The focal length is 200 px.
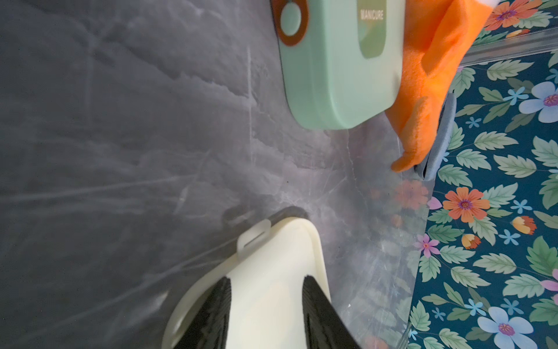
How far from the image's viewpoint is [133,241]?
70 millimetres

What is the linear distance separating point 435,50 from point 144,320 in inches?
8.70

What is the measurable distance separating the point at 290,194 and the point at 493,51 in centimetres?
71.3

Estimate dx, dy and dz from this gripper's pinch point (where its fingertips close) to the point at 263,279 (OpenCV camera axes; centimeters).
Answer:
(-0.4, 0.7, 2.0)

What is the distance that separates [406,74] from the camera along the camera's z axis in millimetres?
151

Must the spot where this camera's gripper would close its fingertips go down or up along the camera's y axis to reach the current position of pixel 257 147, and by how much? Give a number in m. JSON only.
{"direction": "up", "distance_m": 0.064}

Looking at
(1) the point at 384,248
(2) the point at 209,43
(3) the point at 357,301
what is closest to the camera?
(2) the point at 209,43

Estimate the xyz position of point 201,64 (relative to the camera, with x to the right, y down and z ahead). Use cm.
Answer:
(-2.8, -4.1, 7.8)

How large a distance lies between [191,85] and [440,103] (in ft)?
0.597

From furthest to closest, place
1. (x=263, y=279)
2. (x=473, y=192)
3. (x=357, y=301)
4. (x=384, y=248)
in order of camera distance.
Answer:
(x=473, y=192), (x=384, y=248), (x=357, y=301), (x=263, y=279)

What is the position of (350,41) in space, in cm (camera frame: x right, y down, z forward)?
(4.1, -6.3, 9.8)

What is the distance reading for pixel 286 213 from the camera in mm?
124

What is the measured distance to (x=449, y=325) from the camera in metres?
0.531

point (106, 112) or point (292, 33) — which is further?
point (292, 33)

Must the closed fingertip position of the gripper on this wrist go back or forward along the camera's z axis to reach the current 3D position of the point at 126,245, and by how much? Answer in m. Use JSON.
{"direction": "back", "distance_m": 0.026}

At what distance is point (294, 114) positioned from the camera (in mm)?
114

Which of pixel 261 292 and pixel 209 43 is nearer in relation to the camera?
pixel 209 43

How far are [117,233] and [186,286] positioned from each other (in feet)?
0.122

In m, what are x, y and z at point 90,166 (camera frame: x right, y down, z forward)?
(-0.055, -0.003, 0.060)

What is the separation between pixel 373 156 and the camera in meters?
0.211

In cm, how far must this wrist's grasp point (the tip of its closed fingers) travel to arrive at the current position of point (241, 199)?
4.2

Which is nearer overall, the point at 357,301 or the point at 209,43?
the point at 209,43

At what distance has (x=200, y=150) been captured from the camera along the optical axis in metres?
0.082

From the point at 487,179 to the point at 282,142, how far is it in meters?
0.679

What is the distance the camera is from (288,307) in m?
0.134

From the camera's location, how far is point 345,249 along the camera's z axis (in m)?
0.192
